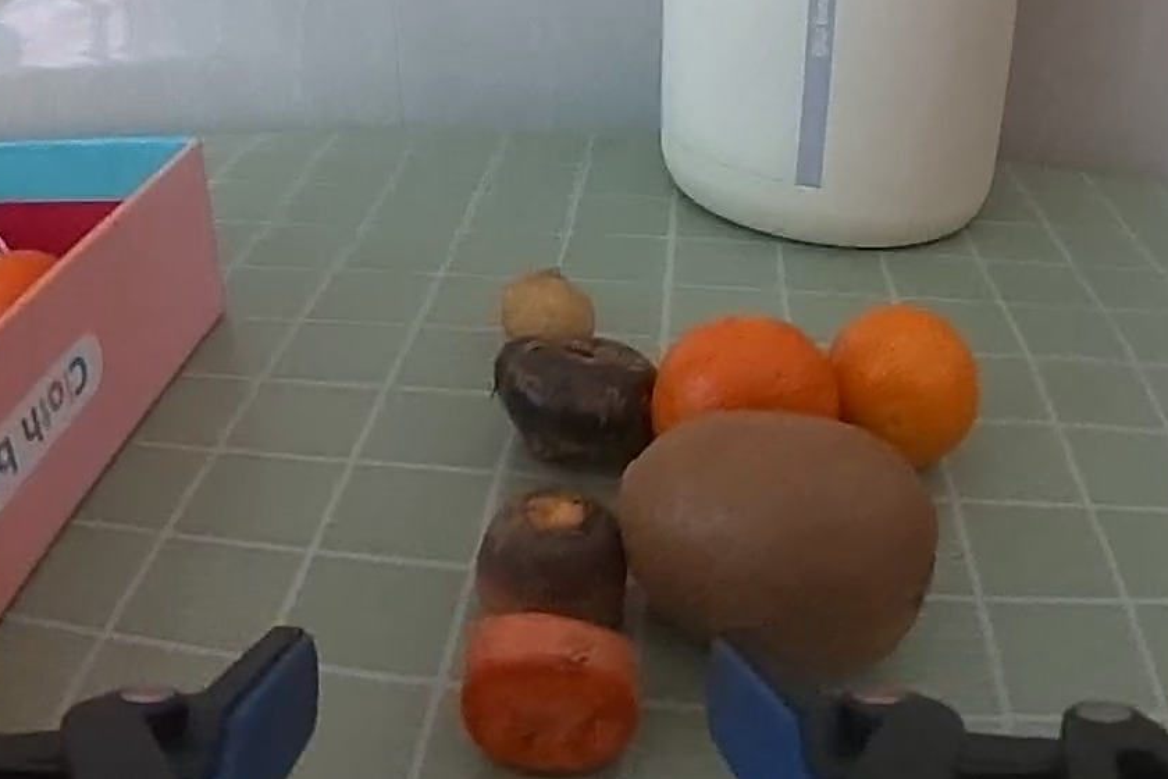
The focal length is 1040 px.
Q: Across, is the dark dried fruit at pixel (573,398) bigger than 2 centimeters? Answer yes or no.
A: Yes.
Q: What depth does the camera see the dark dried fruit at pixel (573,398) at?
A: Looks like 23.1 centimeters.
